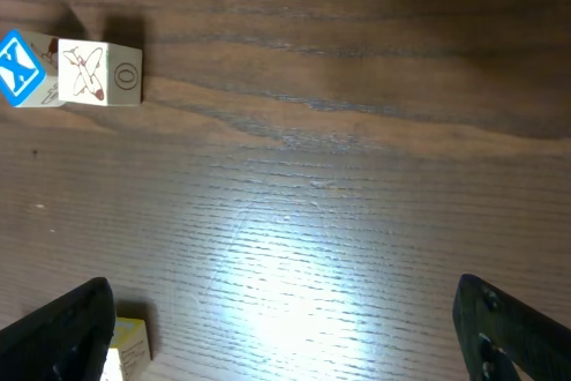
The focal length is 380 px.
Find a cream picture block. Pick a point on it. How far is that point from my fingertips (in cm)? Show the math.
Where the fingertips would meet: at (276, 309), depth ≈ 9.5 cm
Cream picture block: at (99, 64), depth ≈ 17.9 cm
Forward = object depth − fingertip depth = 17.9 − 9.5 = 8.4 cm
Right of the fingertips ≈ -8.5 cm
Down from the fingertips ≈ -8.7 cm
Total distance = √(forward² + right² + down²) = √(8.4² + (-8.5)² + (-8.7)²) = 14.8 cm
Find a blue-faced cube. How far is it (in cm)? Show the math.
Pixel: (22, 59)
Edges: (18, 31), (27, 106)
Span in pixels = √((27 − 18)² + (106 − 31)²) = 76 px
Physical span ≈ 3.8 cm
Depth = focal length × physical span / span in pixels = 380 × 3.8 / 76 = 19.0 cm
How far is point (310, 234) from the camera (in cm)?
20.0
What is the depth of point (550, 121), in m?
0.16
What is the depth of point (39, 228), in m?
0.25
